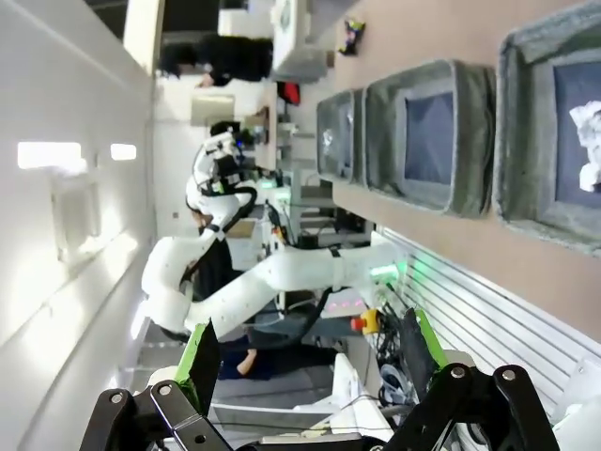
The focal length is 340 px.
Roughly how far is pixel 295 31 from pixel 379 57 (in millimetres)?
1189

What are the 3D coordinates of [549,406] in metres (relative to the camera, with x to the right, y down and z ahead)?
(0.437, 0.299, 0.426)

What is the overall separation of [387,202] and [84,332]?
2.69 meters

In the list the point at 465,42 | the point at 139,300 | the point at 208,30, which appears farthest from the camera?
the point at 208,30

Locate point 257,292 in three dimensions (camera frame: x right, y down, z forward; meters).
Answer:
(-0.109, 0.158, 0.919)

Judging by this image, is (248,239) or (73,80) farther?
(248,239)

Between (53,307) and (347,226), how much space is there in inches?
90.98

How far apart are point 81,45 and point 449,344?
11.529 feet

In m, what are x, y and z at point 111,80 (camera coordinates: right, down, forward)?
(-2.078, -1.709, 3.170)

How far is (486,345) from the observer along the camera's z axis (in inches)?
24.27

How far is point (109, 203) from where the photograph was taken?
10.460ft

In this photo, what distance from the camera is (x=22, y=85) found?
62.43 inches

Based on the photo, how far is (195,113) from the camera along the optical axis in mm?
4550

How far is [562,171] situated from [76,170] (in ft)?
10.27

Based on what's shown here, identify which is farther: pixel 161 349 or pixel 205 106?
pixel 205 106

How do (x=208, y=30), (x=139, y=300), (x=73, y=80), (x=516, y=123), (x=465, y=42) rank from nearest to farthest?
(x=516, y=123), (x=465, y=42), (x=73, y=80), (x=139, y=300), (x=208, y=30)

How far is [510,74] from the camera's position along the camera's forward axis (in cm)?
30.5

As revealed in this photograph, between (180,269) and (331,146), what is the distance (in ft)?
1.87

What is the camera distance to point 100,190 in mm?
2971

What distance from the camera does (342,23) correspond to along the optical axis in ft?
3.06

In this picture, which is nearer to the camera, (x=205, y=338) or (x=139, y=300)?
(x=205, y=338)

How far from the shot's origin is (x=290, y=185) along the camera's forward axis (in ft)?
8.38

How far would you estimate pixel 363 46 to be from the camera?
2.653 feet
